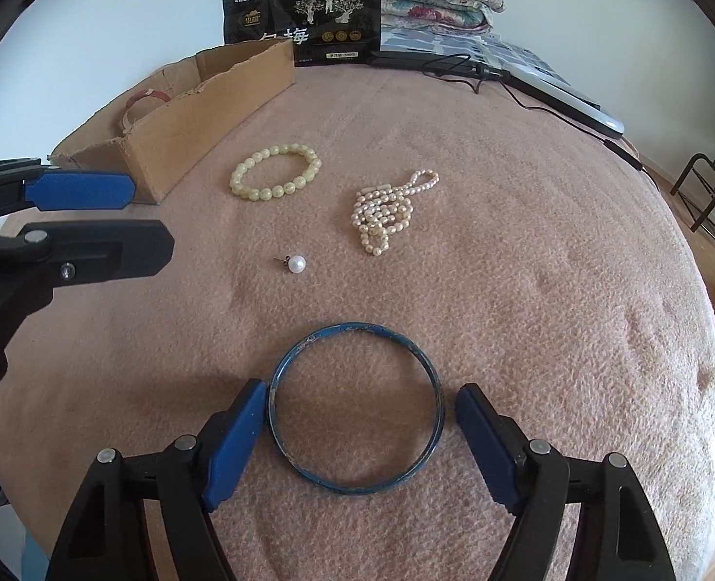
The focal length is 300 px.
Question: How far into the scene is the spot at <395, 466>, counting from the camera?
[a] 25.6cm
[b] 15.8cm
[c] 9.7cm
Answer: c

Question: Depth of the spot at <117, 247> from the viewer?
[a] 48.0cm
[b] 12.8cm
[c] 6.6cm
[d] 24.8cm
Answer: c

Question: Okay, the spot at <611, 279> versus the spot at <274, 393>: which one's closer to the camera?
[a] the spot at <611, 279>
[b] the spot at <274, 393>
Answer: b

Question: How far is the spot at <319, 374> from where the picture was taken?
[a] 43.2cm
[b] 11.7cm
[c] 22.5cm
Answer: b

Question: Estimate the camera's range to the spot at <563, 312>.
[a] 13.3cm
[b] 19.7cm
Answer: a

